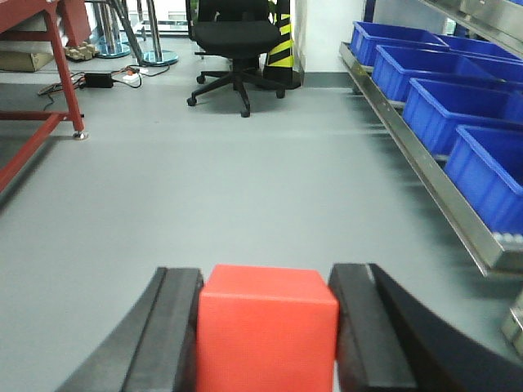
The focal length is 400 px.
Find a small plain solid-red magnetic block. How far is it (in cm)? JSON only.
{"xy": [267, 318], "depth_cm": 9.4}
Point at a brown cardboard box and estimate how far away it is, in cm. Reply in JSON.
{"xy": [20, 63], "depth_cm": 295.6}
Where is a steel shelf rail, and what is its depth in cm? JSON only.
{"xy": [496, 256], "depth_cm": 104.7}
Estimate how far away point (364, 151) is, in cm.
213.8
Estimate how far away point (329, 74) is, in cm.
281.9
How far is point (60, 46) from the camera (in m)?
1.93
